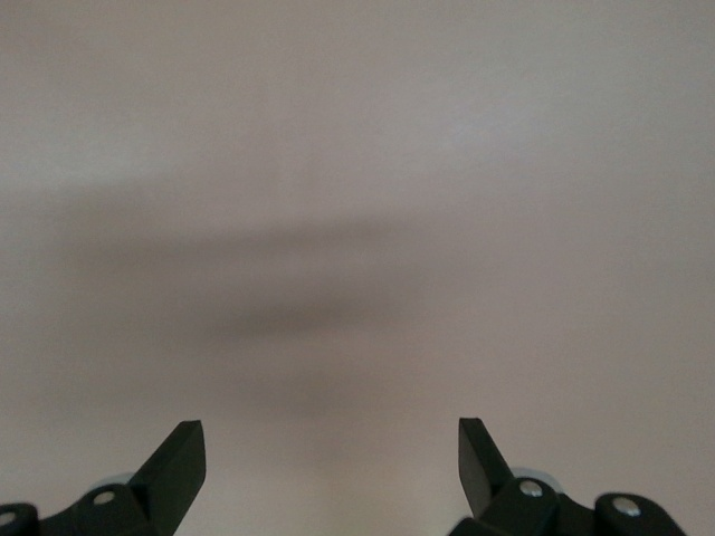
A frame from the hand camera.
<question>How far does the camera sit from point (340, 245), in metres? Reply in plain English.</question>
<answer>About 0.527 m.</answer>
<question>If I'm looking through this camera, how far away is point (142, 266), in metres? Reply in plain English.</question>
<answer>Around 0.555 m.</answer>
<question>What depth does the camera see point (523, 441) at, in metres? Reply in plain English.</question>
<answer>Roughly 0.558 m.</answer>
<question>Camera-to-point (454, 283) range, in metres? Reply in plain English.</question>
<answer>It's 0.524 m away.</answer>
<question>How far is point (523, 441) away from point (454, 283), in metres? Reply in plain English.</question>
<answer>Around 0.232 m.</answer>
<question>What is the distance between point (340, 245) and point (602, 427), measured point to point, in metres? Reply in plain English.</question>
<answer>About 0.404 m apart.</answer>
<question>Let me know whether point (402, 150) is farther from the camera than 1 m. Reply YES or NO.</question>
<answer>NO</answer>
